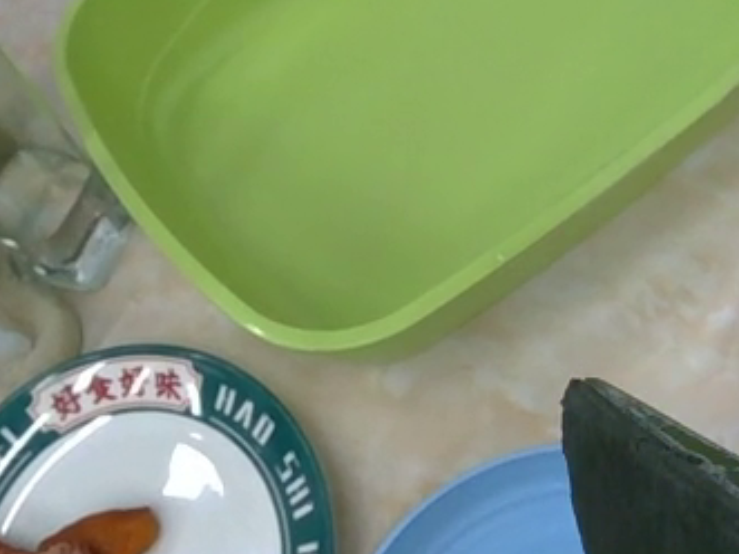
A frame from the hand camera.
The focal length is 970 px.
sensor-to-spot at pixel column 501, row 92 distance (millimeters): 503
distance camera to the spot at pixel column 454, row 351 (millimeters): 446
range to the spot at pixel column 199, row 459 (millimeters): 439
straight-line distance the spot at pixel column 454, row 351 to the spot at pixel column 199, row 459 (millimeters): 126
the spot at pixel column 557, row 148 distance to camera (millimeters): 481
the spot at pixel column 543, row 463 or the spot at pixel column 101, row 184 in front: spot at pixel column 543, row 463
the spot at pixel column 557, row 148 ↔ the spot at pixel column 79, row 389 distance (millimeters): 261
